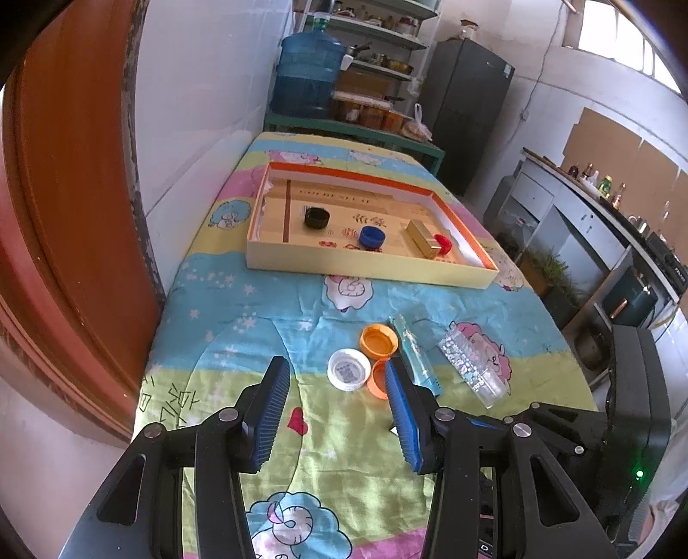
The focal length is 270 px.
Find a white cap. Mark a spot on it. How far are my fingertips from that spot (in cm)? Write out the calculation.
Where the fingertips would meet: at (338, 364), depth ≈ 13.1 cm
White cap: at (347, 365), depth ≈ 18.9 cm
Ahead = object depth − fingertip depth = 18.9 − 13.1 = 5.8 cm
Right of the fingertips ≈ 0.7 cm
Down from the fingertips ≈ 1.7 cm
Distance = √(ahead² + right² + down²) = √(5.8² + 0.7² + 1.7²) = 6.1 cm
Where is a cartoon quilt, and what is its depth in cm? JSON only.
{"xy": [338, 492], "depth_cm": 13.1}
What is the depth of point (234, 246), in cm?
26.2
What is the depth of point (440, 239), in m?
0.357
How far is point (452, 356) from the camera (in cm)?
22.0
